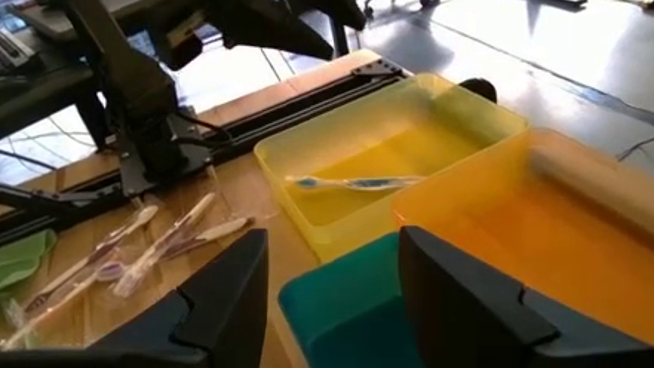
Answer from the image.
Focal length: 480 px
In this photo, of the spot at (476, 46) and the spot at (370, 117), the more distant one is the spot at (476, 46).
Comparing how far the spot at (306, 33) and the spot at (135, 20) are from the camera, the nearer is the spot at (306, 33).
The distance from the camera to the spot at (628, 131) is 1.89 m.
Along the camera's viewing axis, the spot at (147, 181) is 0.63 m out.
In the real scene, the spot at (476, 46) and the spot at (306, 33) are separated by 2.63 m, point to point.
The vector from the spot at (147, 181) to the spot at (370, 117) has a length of 0.31 m.
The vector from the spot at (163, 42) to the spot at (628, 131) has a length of 2.02 m.
